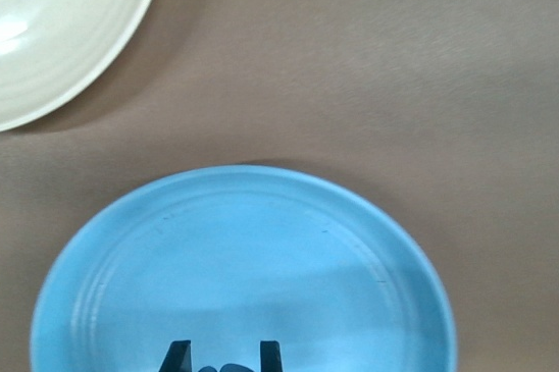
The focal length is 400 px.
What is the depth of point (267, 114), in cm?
18.2
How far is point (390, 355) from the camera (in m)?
0.201
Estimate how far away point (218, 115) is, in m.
0.182
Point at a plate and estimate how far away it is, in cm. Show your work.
Pixel: (225, 258)
Edge pixels: (47, 278), (449, 306)
Size in pixels = sqrt((449 - 47)**2 + (306 - 278)**2) = 403 px
True size ~ 18.0 cm
Distance from the camera = focal length * true size / size in pixels = 400 * 18.0 / 403 = 17.9 cm
